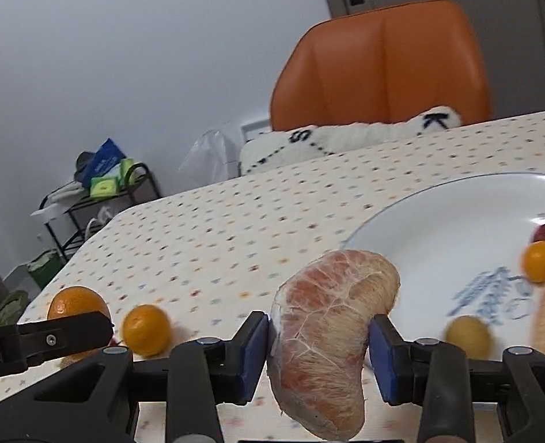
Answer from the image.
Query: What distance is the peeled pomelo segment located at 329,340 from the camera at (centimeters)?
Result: Roughly 12.3 cm.
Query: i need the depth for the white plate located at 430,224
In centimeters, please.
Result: Looks like 29.5 cm.
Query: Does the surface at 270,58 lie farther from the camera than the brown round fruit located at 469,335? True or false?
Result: true
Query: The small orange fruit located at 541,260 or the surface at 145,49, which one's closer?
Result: That would be the small orange fruit located at 541,260.
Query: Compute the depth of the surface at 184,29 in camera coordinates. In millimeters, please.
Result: Around 1669 mm.
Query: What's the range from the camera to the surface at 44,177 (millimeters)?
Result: 2171 mm from the camera.
